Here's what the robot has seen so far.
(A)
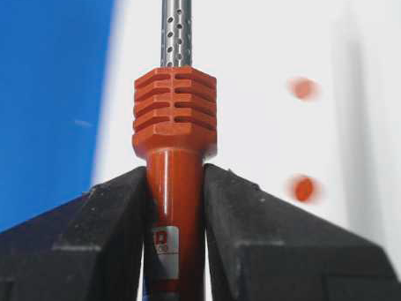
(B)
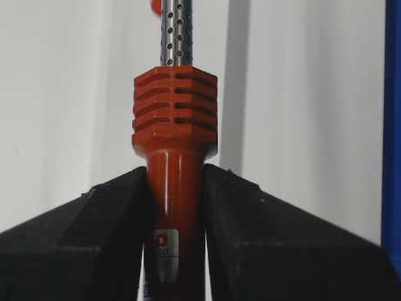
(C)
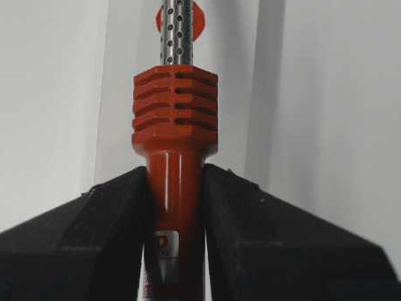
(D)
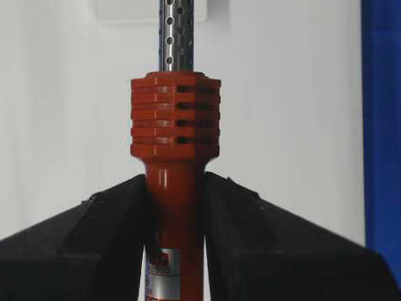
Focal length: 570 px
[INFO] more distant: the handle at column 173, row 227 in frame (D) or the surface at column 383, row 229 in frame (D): the surface at column 383, row 229 in frame (D)
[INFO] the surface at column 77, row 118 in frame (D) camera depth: 30.9 cm
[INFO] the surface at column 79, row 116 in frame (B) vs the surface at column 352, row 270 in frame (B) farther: the surface at column 79, row 116 in frame (B)
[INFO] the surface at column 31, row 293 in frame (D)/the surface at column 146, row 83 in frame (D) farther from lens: the surface at column 146, row 83 in frame (D)
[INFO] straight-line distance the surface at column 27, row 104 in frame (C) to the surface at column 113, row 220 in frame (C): 14.7 cm
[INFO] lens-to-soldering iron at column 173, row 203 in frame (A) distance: 14.7 cm
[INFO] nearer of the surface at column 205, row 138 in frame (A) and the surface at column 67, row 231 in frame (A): the surface at column 67, row 231 in frame (A)
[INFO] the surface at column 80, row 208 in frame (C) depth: 10.9 cm
